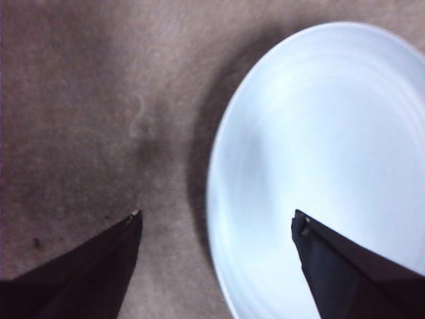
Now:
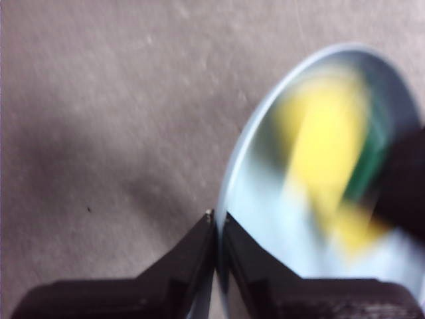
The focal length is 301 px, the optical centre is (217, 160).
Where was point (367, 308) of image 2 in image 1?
on the gripper
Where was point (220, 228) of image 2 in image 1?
on the gripper
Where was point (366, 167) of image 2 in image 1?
out of view
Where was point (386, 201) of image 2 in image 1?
out of view
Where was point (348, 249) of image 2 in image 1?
out of view
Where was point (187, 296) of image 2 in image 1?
on the gripper
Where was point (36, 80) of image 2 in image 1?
out of view
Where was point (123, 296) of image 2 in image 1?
on the gripper
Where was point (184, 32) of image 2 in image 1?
out of view
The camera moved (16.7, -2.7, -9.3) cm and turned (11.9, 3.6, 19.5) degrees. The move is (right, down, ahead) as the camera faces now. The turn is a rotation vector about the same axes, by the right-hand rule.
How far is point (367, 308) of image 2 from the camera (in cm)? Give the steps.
In image 1: it moves with the camera, so can't triangulate
Depth by eye: about 5.2 cm
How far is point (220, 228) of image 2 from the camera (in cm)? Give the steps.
In image 1: it moves with the camera, so can't triangulate
Depth by eye: about 11.4 cm
